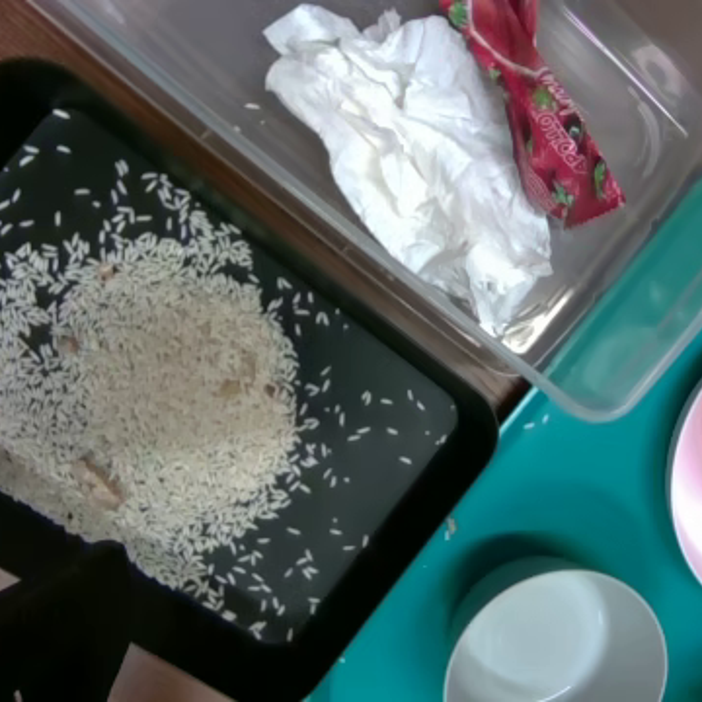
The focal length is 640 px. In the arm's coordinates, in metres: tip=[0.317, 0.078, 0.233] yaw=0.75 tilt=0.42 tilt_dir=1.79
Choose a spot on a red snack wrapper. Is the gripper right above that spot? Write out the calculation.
Red snack wrapper: pixel (576, 194)
Where the gripper would land: (335, 374)
Error right in the image ≈ 0.105 m
Error up in the image ≈ 0.088 m
Image right, in the arm's axes = (cos(yaw), sin(yaw)) = (cos(0.75), sin(0.75)) = (0.732, 0.682)
Image up, in the arm's axes = (-sin(yaw), cos(yaw)) = (-0.682, 0.732)
Move = error right * image right + error up * image up = 0.105 * (0.732, 0.682) + 0.088 * (-0.682, 0.732) = (0.017, 0.136) m
Target = tip + move = (0.317, 0.078) + (0.017, 0.136) = (0.334, 0.214) m
Length of the move = sqrt(0.017^2 + 0.136^2) = 0.137 m
Lined up (within 0.02 m)? 0.137 >= 0.02, so no
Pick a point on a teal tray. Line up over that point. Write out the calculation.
Teal tray: pixel (566, 498)
Where the gripper would land: (335, 374)
Error right in the image ≈ 0.130 m
Error up in the image ≈ -0.073 m
Image right, in the arm's axes = (cos(yaw), sin(yaw)) = (cos(0.75), sin(0.75)) = (0.732, 0.682)
Image up, in the arm's axes = (-sin(yaw), cos(yaw)) = (-0.682, 0.732)
Move = error right * image right + error up * image up = 0.130 * (0.732, 0.682) + (-0.073) * (-0.682, 0.732) = (0.145, 0.035) m
Target = tip + move = (0.317, 0.078) + (0.145, 0.035) = (0.462, 0.113) m
Length of the move = sqrt(0.145^2 + 0.035^2) = 0.149 m
Lined up already (within 0.02 m)? 0.149 >= 0.02, so no
